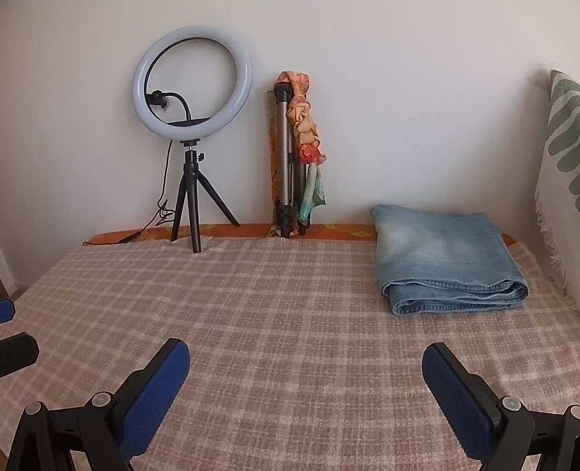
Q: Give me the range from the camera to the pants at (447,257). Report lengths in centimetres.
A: approximately 40.2 cm
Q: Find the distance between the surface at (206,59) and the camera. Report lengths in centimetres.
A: approximately 47.8 cm
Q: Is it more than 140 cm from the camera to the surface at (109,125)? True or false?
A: false
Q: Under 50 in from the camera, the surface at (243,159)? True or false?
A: true
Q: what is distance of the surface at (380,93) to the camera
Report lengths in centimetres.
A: approximately 48.9 cm
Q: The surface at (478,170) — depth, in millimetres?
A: approximately 520 mm
